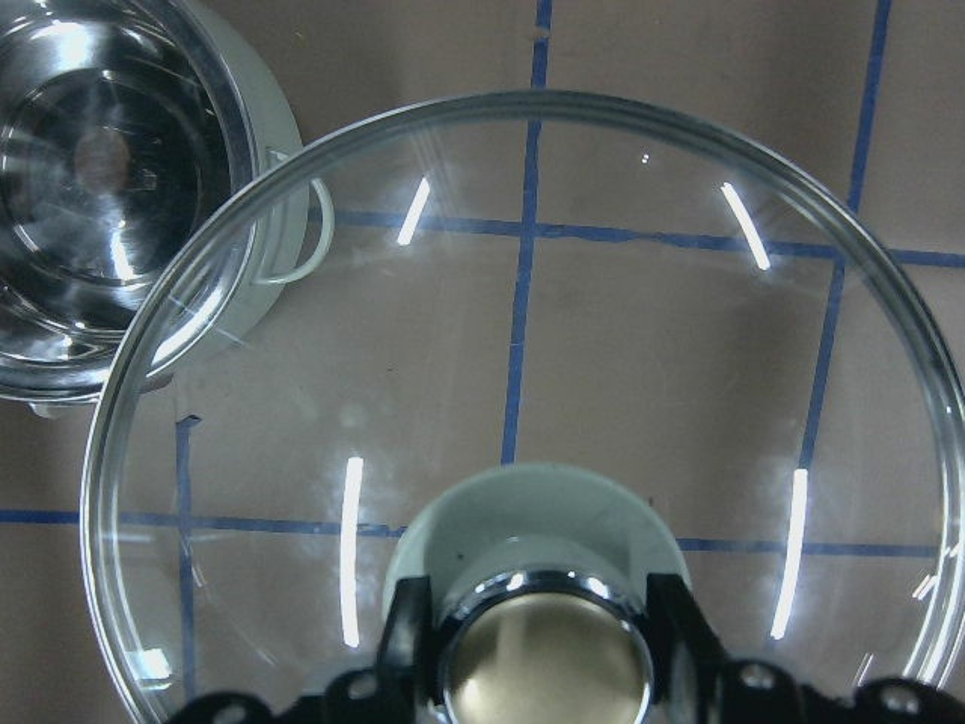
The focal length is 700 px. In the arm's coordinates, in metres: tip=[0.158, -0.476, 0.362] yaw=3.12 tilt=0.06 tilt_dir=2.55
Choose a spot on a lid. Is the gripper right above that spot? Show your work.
Lid: at (594, 282)
Spot straight below the gripper: (537, 614)
Error right in the picture ~ 0.088 m
Error up in the picture ~ 0.062 m
Picture right, in the arm's axes = (cos(yaw), sin(yaw)) = (cos(3.12), sin(3.12)) = (-1.000, 0.022)
Picture up, in the arm's axes = (-sin(yaw), cos(yaw)) = (-0.022, -1.000)
Move = error right * picture right + error up * picture up = 0.088 * (-1.000, 0.022) + 0.062 * (-0.022, -1.000) = (-0.089, -0.060) m
Goal = tip + move = (0.158, -0.476) + (-0.089, -0.060) = (0.069, -0.536) m
Length of the move = sqrt((-0.089)**2 + (-0.060)**2) = 0.107 m
Lined up (within 0.02 m)? 0.107 >= 0.02, so no
